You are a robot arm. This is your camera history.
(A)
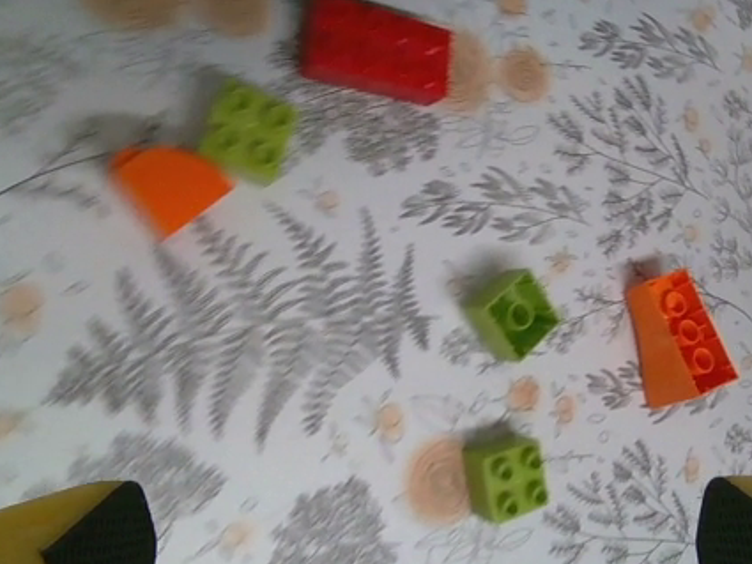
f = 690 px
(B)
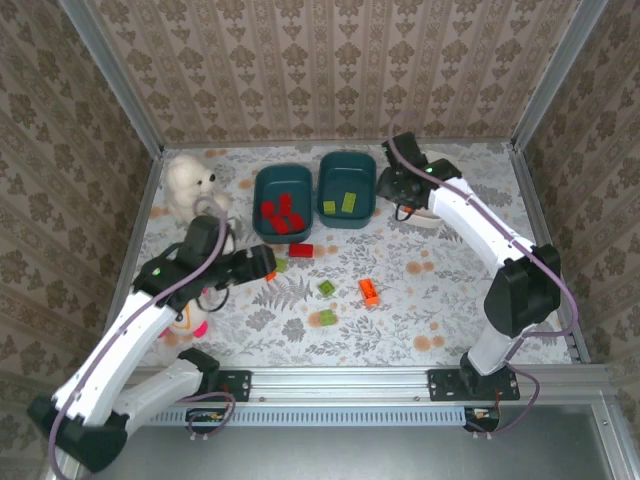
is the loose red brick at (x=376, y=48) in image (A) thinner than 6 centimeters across Yes.
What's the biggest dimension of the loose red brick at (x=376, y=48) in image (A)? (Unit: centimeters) 6.7 centimeters.
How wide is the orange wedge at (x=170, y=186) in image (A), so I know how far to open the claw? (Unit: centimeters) 2.8 centimeters.
